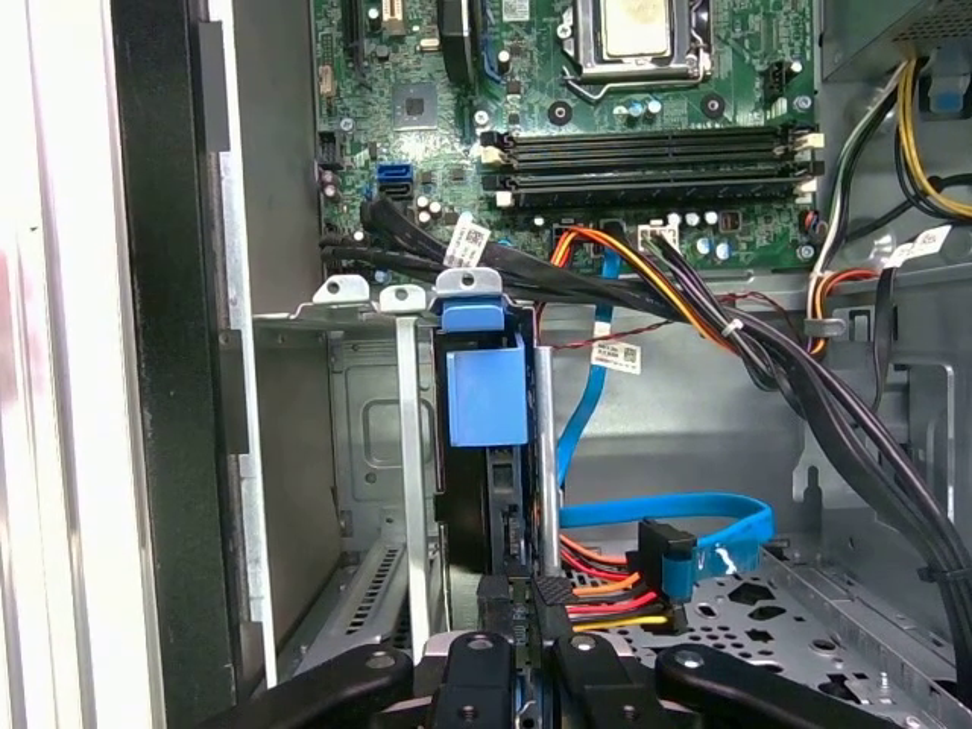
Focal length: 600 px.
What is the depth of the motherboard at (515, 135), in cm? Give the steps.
Physical span ≈ 23.8 cm
Edge pixels: (319, 135), (817, 135)
Span in pixels = 817 - 319 = 498 px
Distance from the camera = focal length * physical span / span in pixels = 600 * 23.8 / 498 = 28.7 cm
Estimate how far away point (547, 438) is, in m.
0.175
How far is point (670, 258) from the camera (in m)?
0.259
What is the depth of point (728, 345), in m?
0.247
